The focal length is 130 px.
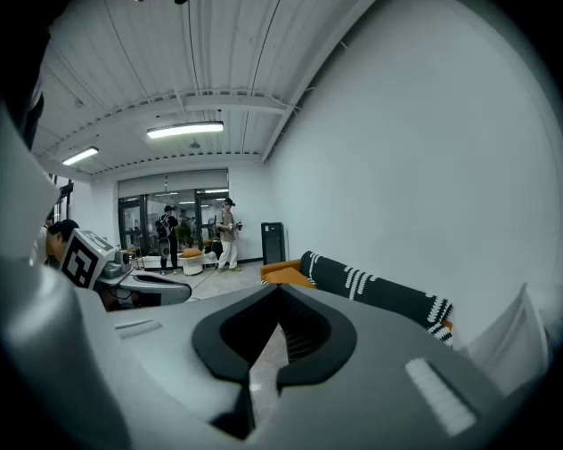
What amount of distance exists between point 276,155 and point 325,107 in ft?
5.780

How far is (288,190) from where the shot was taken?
232.0 centimetres

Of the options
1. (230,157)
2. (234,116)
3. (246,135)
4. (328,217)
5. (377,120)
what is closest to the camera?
(377,120)

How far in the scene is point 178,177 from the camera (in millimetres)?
2964

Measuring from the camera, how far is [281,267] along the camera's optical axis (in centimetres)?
167.5

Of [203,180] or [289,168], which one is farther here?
[203,180]

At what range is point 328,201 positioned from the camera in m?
1.341

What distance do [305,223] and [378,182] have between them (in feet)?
3.622

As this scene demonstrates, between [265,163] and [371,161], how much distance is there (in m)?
3.052

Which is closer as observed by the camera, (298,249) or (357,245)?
(357,245)

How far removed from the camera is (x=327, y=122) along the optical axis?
1.178 meters

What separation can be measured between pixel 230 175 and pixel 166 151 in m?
1.670

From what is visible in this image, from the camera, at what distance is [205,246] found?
3158 millimetres

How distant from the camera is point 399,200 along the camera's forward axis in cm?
66.3

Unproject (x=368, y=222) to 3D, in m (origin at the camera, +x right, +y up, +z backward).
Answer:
(0.645, 0.015, -0.905)

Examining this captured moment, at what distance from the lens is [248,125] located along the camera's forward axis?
2.152m

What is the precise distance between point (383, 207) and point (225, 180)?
3.512m

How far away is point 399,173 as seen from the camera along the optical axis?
0.637m

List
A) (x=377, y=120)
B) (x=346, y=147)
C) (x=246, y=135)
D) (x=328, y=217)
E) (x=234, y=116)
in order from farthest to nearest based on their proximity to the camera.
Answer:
1. (x=246, y=135)
2. (x=234, y=116)
3. (x=328, y=217)
4. (x=346, y=147)
5. (x=377, y=120)

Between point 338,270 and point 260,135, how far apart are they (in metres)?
2.854

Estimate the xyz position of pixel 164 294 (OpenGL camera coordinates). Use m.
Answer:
(-0.152, -0.092, -0.131)

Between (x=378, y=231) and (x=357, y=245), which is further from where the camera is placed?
(x=357, y=245)

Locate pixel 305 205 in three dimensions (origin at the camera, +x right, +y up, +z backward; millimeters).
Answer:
(327, 256, -1777)
